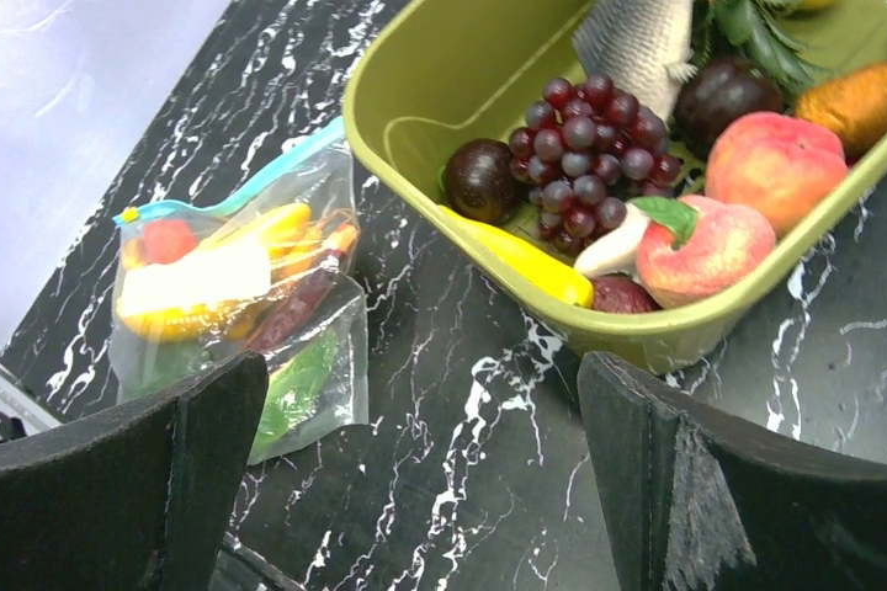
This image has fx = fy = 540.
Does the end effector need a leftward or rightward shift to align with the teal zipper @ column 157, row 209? Looks like left.
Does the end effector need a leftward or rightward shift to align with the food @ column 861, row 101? Looks like right.
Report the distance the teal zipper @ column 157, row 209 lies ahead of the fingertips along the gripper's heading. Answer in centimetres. Approx. 29cm.
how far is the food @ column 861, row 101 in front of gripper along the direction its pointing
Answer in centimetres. About 20cm, forward only.
